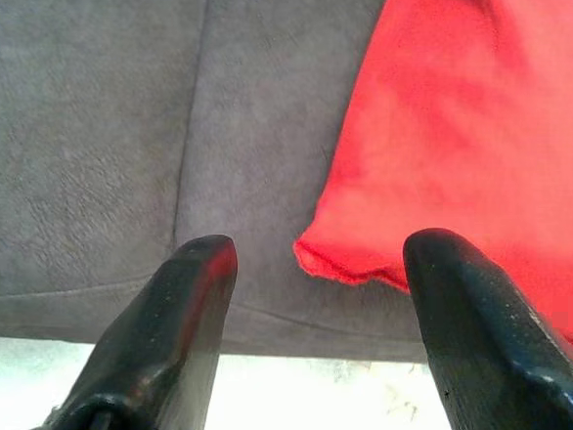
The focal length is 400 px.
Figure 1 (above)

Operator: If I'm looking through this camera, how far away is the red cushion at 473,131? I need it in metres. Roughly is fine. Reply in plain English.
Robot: Looks like 0.22 m.
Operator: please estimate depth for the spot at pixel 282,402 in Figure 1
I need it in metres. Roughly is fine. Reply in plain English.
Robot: It's about 0.65 m away.
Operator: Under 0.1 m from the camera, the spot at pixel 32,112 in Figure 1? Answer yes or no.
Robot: no
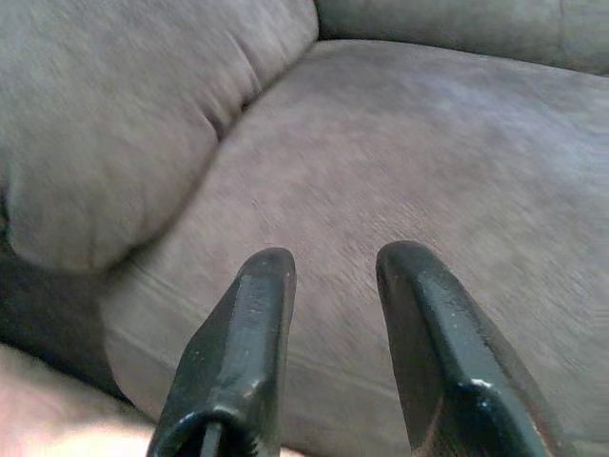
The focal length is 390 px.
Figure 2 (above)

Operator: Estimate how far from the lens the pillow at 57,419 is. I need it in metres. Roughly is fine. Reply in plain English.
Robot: Estimated at 0.29 m.
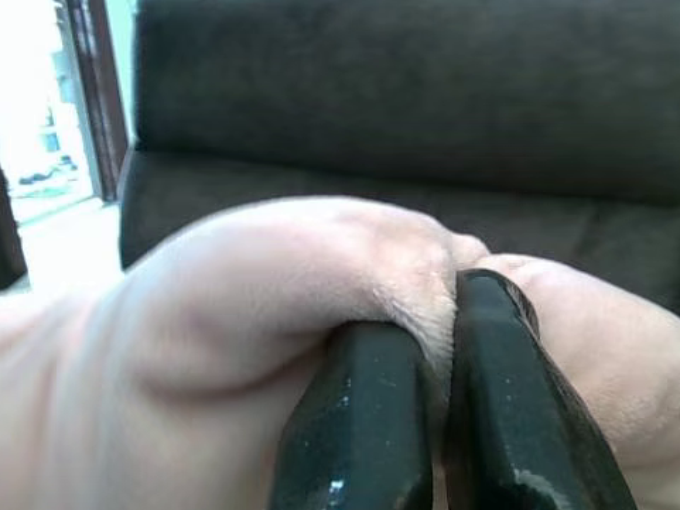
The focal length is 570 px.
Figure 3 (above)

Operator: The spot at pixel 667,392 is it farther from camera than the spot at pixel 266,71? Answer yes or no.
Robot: no
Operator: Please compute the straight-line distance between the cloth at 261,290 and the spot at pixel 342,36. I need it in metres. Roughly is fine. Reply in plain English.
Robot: approx 0.59 m
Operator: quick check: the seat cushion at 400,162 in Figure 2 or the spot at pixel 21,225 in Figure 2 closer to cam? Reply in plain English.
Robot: That's the spot at pixel 21,225 in Figure 2.
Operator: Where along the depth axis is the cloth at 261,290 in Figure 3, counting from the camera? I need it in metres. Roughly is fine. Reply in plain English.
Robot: Looks like 0.07 m.
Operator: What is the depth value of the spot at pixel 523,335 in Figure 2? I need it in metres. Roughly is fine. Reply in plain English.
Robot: Roughly 0.21 m from the viewpoint.
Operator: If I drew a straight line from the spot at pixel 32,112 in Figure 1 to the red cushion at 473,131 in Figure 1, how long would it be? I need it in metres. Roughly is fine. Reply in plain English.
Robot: Approximately 0.27 m.
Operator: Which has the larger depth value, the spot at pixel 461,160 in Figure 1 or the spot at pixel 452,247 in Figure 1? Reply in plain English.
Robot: The spot at pixel 461,160 in Figure 1 sits farther back.
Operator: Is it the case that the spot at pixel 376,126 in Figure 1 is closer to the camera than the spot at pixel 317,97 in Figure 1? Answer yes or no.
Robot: yes
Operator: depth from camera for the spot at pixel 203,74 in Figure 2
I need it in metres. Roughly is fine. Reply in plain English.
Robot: The depth is 0.26 m.
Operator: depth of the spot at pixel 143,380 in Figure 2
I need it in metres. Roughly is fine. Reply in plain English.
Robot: Looks like 0.25 m.
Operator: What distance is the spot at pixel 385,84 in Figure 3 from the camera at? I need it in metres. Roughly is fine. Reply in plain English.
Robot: Close to 0.60 m.
